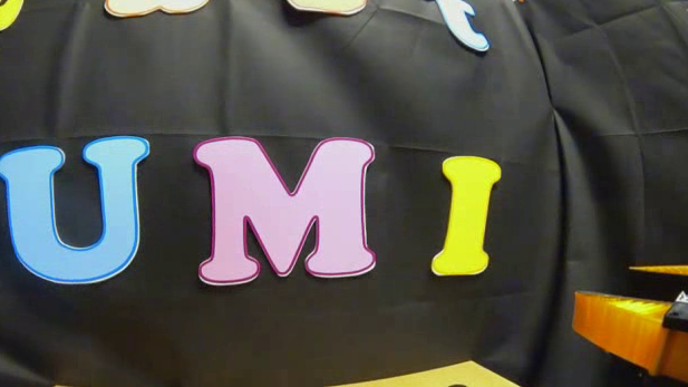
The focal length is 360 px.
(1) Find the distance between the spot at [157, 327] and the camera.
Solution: Estimated at 56.0 centimetres.
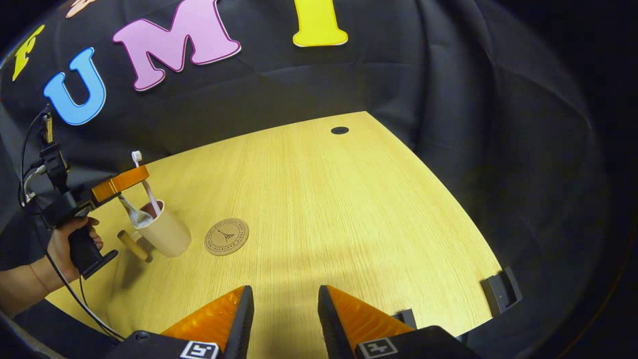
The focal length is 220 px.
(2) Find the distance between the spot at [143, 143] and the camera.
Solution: Estimated at 63.1 centimetres.
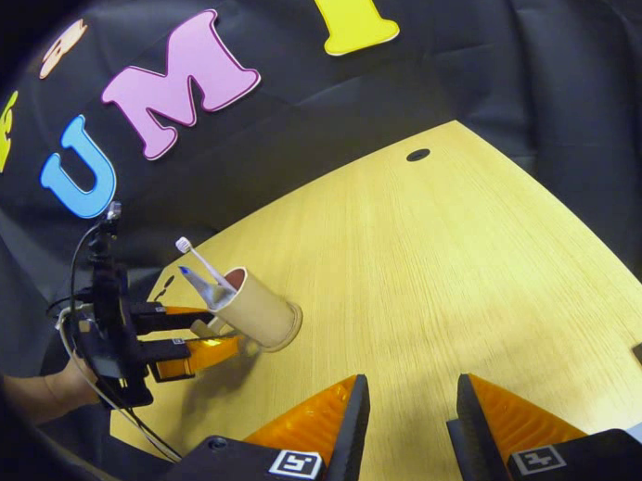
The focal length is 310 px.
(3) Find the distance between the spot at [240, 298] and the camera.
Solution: Estimated at 35.7 centimetres.
